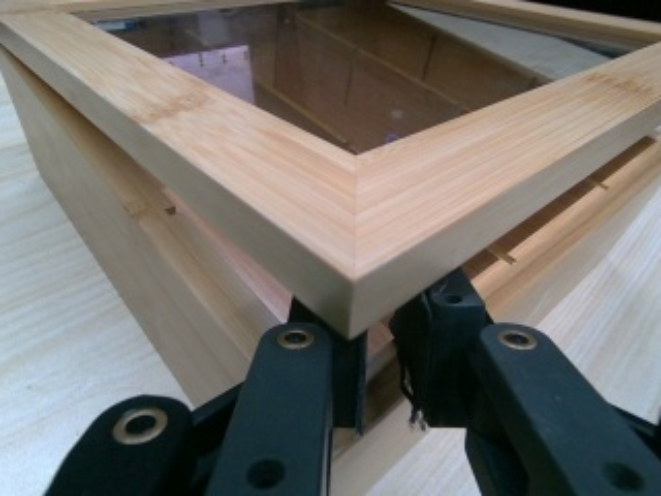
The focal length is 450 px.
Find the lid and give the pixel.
<480, 176>
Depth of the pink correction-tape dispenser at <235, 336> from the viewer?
No pink correction-tape dispenser visible
